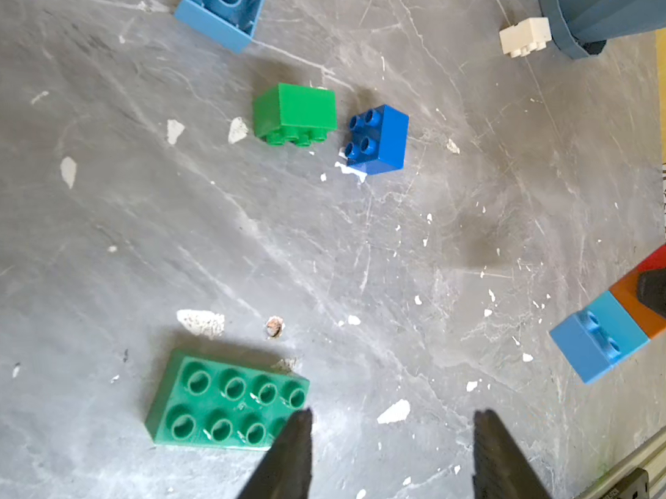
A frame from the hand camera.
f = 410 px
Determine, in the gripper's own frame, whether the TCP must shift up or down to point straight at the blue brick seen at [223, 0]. up
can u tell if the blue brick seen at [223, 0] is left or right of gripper left
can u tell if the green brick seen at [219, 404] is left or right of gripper left
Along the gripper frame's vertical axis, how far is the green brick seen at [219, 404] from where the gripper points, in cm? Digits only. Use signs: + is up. -6.6
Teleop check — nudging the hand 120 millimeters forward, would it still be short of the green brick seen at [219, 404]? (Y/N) N
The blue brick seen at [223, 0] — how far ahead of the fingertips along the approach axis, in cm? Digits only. 15.5
